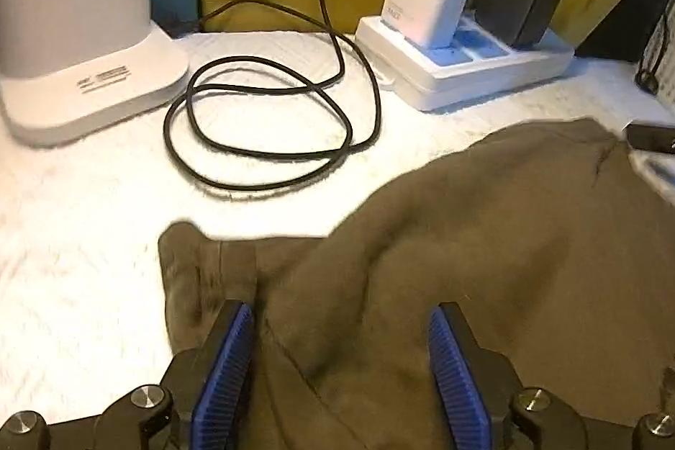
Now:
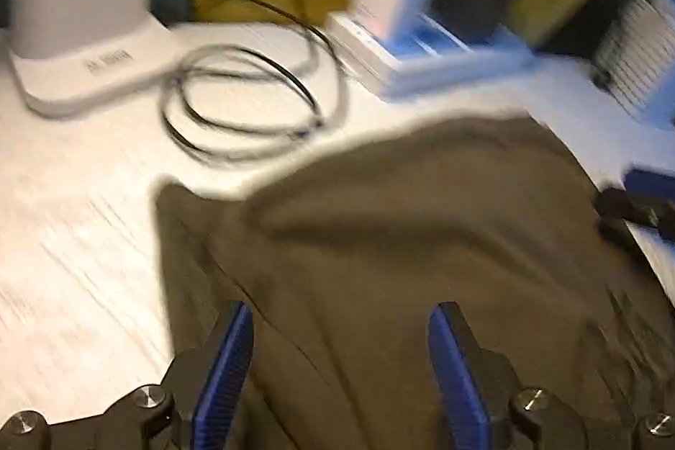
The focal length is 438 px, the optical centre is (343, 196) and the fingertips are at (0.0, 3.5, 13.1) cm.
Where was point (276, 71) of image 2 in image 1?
[300, 84]
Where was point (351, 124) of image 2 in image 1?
[387, 141]
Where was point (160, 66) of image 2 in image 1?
[166, 83]
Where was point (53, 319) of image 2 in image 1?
[38, 389]
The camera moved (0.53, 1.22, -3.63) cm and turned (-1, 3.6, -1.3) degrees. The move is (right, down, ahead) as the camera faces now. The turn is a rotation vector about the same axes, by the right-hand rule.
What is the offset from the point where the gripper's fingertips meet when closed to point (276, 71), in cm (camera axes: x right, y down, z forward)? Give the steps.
Same point in image 1: (300, 84)
Lens distortion: small
With the camera's turn undone = (300, 84) rotated by (1, -3.6, 1.3) degrees = (274, 74)
Shift in y = 74 − 71 = 3 px, too small to triangulate
Depth ≈ 27.8 cm
Right of the camera ≈ -4.4 cm
Down from the camera ≈ -8.2 cm
From the fingertips = (right, down, depth) − fingertips = (-4.4, -8.2, 27.8) − (0.0, 3.5, 13.1) = (-4.4, -11.7, 14.7) cm
Would closing now pinch that exact spot? no
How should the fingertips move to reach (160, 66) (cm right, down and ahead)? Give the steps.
Same point in image 1: (166, 83)
Lens distortion: too large to triangulate
Depth ≈ 23.4 cm
Right of the camera ≈ -10.8 cm
Down from the camera ≈ -7.6 cm
From the fingertips = (right, down, depth) − fingertips = (-10.8, -7.6, 23.4) − (0.0, 3.5, 13.1) = (-10.8, -11.1, 10.3) cm
Would closing now pinch that exact spot? no
